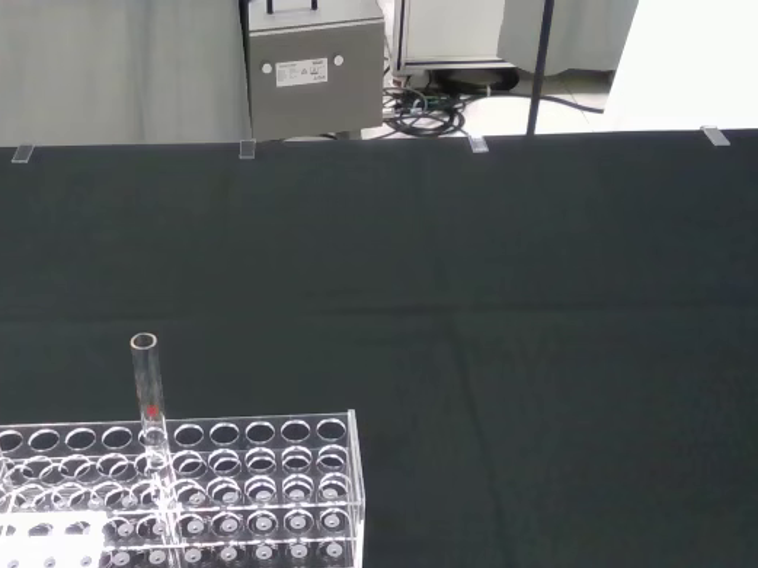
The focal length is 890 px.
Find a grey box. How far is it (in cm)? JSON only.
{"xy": [313, 66], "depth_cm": 188.2}
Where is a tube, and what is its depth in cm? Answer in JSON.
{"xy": [149, 386], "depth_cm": 55.9}
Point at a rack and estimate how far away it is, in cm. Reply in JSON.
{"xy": [169, 498], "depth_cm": 57.8}
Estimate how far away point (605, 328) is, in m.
0.792
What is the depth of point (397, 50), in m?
2.517
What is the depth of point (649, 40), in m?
1.788
